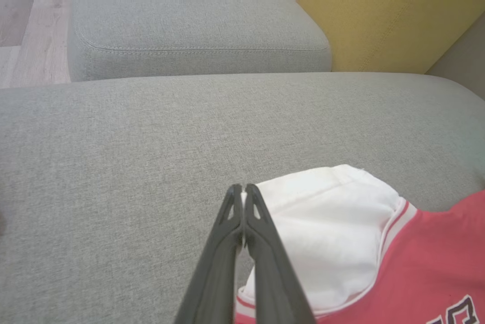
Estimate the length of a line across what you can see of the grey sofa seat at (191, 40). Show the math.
True span ≈ 53.2 cm
Opposite edges: (68, 40), (327, 40)
Span in pixels = 327 - 68 = 259 px
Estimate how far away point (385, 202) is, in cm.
15.1
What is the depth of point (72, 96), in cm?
22.9
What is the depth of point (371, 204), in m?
0.145
